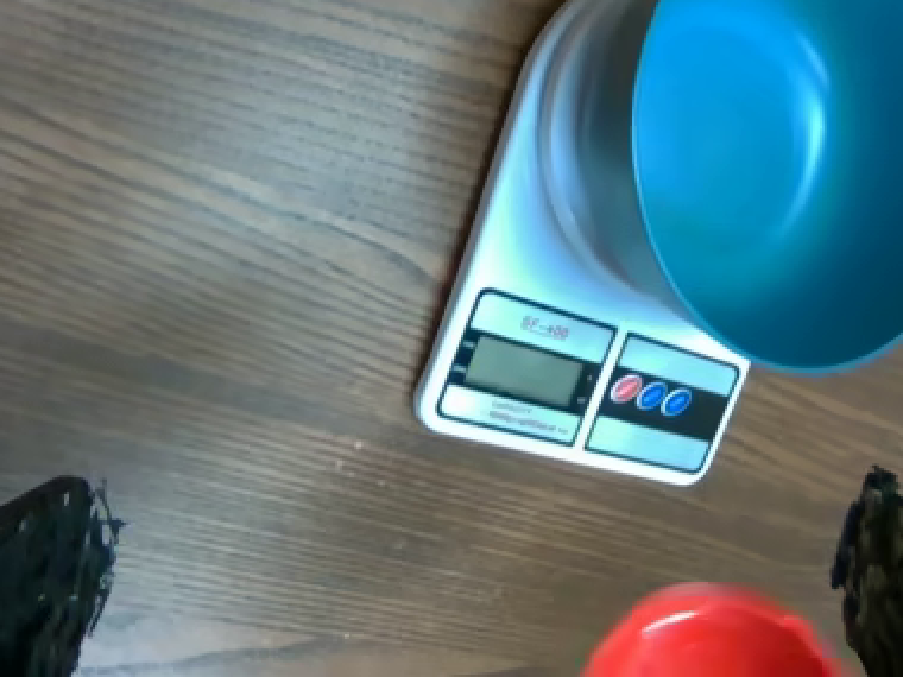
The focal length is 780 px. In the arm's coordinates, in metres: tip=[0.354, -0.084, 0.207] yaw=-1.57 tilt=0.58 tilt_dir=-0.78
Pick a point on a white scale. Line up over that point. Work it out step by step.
White scale: at (540, 203)
Spot straight below the gripper: (240, 312)
Error right in the picture ≈ 0.112 m
Error up in the picture ≈ 0.042 m
Picture right, in the arm's axes = (cos(yaw), sin(yaw)) = (cos(-1.57), sin(-1.57)) = (0.001, -1.000)
Picture up, in the arm's axes = (-sin(yaw), cos(yaw)) = (1.000, 0.001)
Move = error right * picture right + error up * picture up = 0.112 * (0.001, -1.000) + 0.042 * (1.000, 0.001) = (0.042, -0.112) m
Goal = tip + move = (0.354, -0.084) + (0.042, -0.112) = (0.396, -0.196) m
Distance to move = sqrt(0.042^2 + (-0.112)^2) = 0.120 m
Already lined up (within 0.02 m)? 0.120 >= 0.02, so no
